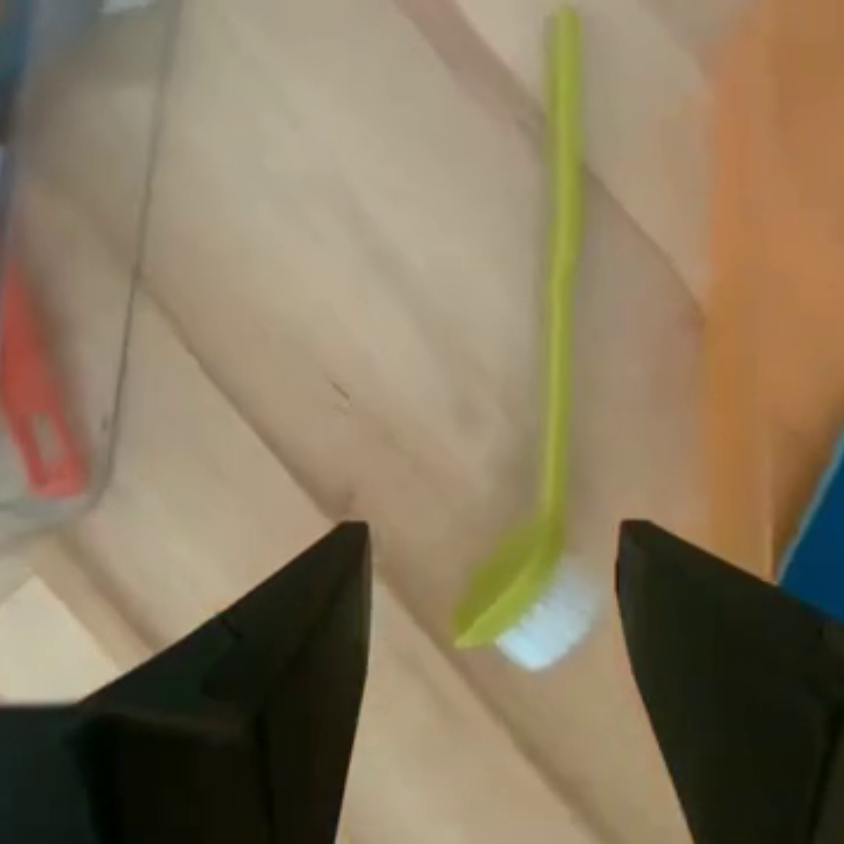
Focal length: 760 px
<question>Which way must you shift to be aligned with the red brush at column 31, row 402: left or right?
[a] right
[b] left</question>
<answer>[b] left</answer>
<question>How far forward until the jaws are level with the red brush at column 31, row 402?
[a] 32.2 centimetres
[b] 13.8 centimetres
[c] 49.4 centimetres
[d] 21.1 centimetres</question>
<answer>[b] 13.8 centimetres</answer>
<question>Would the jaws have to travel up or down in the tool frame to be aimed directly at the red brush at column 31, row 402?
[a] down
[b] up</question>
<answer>[a] down</answer>
